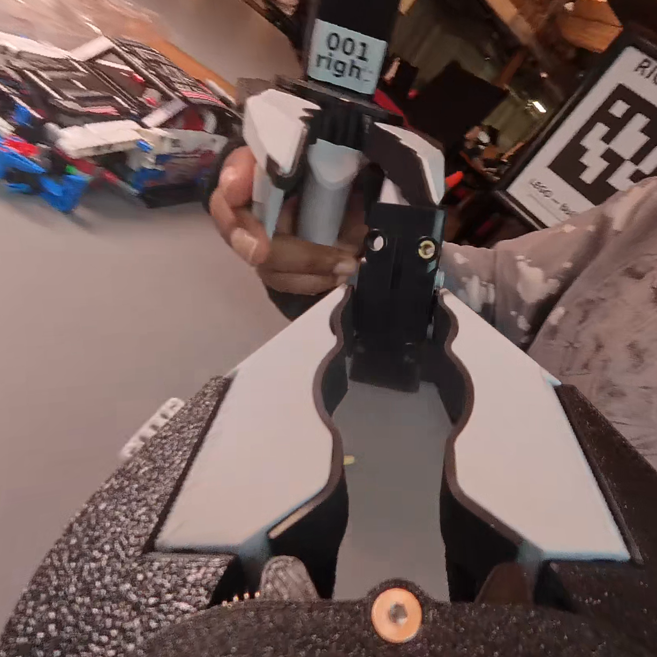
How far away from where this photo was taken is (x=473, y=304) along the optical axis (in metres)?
0.390

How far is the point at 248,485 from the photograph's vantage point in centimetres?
7.4

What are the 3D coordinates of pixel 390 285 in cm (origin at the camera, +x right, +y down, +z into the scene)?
(2.0, -1.3, 12.8)

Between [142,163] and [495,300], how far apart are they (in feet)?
1.018

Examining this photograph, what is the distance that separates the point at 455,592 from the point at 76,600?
0.225m

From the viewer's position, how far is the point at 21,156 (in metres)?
0.264

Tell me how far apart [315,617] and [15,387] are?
0.187m

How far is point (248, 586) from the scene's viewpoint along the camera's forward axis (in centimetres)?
6.7

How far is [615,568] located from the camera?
0.054m

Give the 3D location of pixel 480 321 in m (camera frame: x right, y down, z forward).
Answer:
(0.041, -0.002, 0.110)

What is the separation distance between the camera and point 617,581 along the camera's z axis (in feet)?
0.172

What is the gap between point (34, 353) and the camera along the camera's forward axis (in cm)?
21.0

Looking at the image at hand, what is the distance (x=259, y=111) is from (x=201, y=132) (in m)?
0.226

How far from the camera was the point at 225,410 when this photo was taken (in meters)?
0.091

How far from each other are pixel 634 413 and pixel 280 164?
248 mm

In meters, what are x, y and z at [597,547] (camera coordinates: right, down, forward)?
(0.040, 0.032, 0.057)

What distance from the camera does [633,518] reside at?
59 mm
